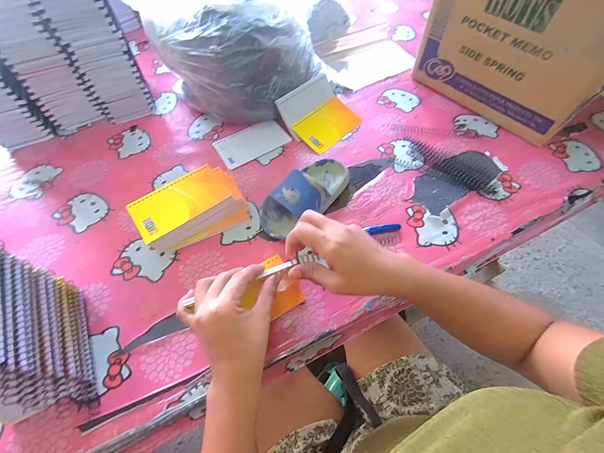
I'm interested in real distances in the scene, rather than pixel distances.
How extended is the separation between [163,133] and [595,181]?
781 millimetres

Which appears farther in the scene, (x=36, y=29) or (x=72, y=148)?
(x=72, y=148)

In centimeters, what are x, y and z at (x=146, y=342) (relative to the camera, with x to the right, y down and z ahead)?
(-19.8, 14.8, 37.2)

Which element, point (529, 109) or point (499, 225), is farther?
point (529, 109)

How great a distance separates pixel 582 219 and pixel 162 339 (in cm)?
189.6

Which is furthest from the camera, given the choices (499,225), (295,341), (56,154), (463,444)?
(56,154)

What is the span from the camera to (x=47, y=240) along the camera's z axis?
0.46 m

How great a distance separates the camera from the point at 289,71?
532 millimetres

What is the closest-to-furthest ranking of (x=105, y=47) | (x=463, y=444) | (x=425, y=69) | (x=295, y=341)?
(x=463, y=444), (x=295, y=341), (x=105, y=47), (x=425, y=69)

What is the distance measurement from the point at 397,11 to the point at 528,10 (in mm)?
529

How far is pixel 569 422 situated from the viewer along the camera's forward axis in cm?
18.1

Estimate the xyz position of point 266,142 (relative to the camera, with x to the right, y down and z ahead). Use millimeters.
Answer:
(-67, -163, 563)

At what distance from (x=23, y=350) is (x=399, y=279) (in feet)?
1.20

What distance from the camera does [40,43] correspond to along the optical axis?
489 millimetres

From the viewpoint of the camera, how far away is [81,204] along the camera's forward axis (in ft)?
1.63

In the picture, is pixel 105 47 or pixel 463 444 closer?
pixel 463 444

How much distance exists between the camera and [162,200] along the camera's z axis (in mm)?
422

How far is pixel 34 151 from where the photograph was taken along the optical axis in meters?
0.57

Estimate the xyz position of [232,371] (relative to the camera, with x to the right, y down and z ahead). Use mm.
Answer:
(-62, 128, 260)

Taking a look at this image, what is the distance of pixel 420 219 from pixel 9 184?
71.6cm

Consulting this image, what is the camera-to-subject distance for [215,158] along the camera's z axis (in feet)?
1.78

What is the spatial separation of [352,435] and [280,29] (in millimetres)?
659

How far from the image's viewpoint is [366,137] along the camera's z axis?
0.57 metres
